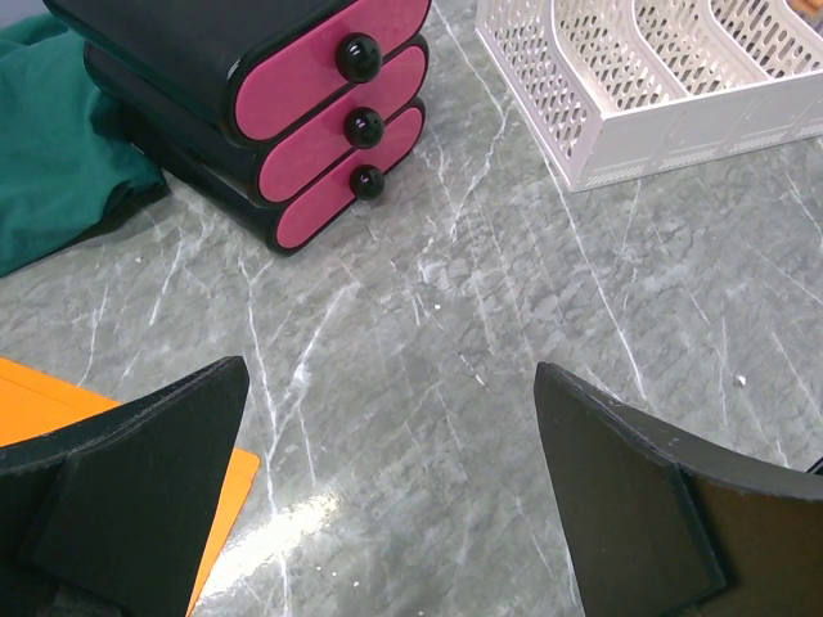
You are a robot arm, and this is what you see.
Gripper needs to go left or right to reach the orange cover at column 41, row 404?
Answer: left
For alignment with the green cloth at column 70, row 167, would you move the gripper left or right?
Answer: left
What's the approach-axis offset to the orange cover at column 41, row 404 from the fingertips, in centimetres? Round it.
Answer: 10
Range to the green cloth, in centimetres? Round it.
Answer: 42
